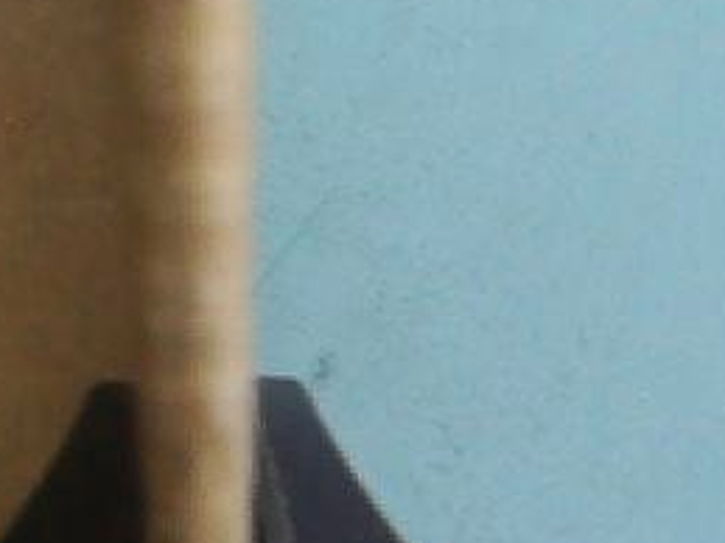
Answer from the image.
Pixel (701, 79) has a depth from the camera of 48.3 centimetres.
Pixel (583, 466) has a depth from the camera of 44.0 centimetres.
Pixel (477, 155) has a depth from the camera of 46.3 centimetres.
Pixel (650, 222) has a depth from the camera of 46.5 centimetres.
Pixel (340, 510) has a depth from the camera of 9.9 centimetres.
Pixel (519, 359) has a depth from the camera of 44.6 centimetres.
